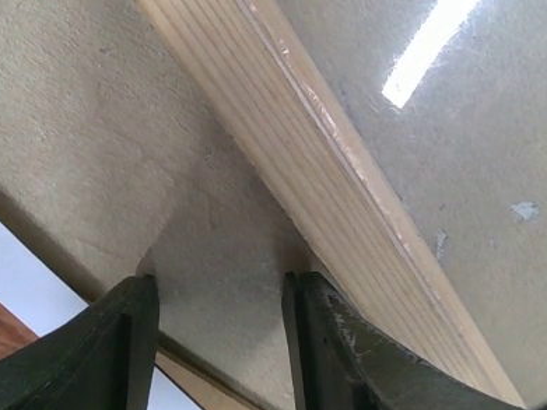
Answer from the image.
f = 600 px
Point x=511, y=213 and point x=181, y=76 differ in depth, and the closer of them is point x=181, y=76.
Point x=193, y=358 sits deeper in the scene than point x=97, y=46, by 39 mm.
Between point x=269, y=372 and point x=536, y=171, the one more in the foreground is point x=536, y=171.
The distance from the camera to point x=479, y=62 is 130 mm.
Taking depth into account, point x=181, y=76 and point x=511, y=213 are 86 mm apart.
